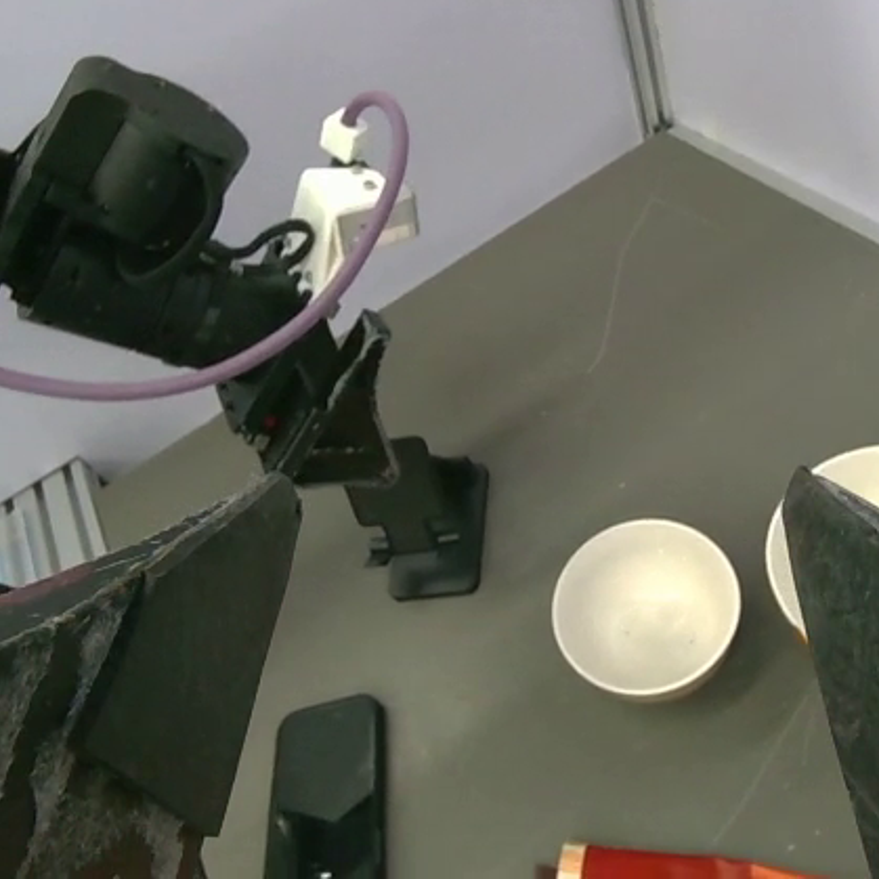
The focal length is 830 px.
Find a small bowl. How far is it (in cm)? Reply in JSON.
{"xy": [649, 590], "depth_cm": 55.0}
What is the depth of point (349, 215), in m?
0.391
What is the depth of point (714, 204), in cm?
83.1
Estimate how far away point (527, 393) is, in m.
0.723
